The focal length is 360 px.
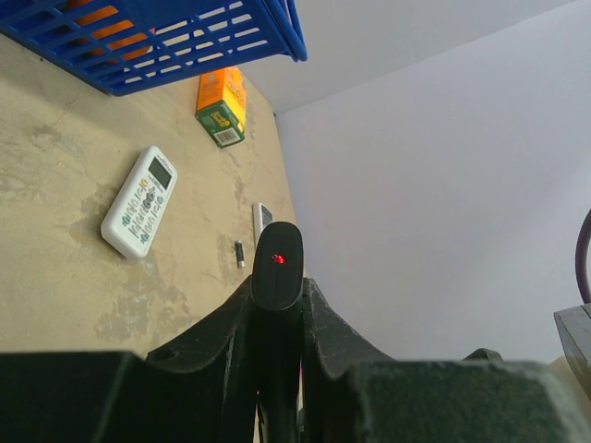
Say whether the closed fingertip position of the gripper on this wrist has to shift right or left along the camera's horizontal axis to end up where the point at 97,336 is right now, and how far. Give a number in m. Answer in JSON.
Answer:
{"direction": "left", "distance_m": 0.156}

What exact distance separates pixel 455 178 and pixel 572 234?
257mm

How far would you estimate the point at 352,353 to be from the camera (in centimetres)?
7.4

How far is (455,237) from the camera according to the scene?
2.631 feet

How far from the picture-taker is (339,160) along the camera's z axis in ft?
3.047

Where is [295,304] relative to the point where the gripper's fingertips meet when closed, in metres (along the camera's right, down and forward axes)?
(0.006, -0.003, -0.051)

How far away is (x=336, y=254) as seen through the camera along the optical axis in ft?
2.895

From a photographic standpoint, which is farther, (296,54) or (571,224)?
(571,224)

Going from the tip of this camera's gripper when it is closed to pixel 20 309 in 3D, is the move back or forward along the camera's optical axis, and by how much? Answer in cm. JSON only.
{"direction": "forward", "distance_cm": 8.9}

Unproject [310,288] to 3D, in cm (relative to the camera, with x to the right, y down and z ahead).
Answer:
(0.3, 2.2, 12.6)

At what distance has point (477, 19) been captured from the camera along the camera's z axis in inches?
31.63

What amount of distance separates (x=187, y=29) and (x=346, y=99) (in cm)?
71.8

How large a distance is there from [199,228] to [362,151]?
0.559 metres

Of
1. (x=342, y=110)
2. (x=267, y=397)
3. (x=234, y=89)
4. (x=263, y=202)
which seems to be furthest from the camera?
(x=342, y=110)

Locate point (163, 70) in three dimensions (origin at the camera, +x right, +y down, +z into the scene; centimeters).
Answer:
(-13.8, -15.4, 35.8)

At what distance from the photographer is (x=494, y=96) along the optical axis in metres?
0.831

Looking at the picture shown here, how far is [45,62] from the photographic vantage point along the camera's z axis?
12.14 inches

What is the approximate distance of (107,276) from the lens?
311 millimetres

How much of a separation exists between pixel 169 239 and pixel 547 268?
2.409ft

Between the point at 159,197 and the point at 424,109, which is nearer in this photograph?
the point at 159,197

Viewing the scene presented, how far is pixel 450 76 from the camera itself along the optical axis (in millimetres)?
876

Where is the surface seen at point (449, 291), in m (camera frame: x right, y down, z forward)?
(0.324, 0.147, 0.786)

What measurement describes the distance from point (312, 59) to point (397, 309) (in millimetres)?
599

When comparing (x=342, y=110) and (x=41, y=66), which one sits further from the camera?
(x=342, y=110)

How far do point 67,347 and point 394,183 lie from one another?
0.752 m

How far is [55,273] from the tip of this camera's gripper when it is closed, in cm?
21.3

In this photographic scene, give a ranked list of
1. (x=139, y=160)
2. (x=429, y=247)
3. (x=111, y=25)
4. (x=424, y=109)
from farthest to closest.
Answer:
(x=424, y=109), (x=429, y=247), (x=139, y=160), (x=111, y=25)
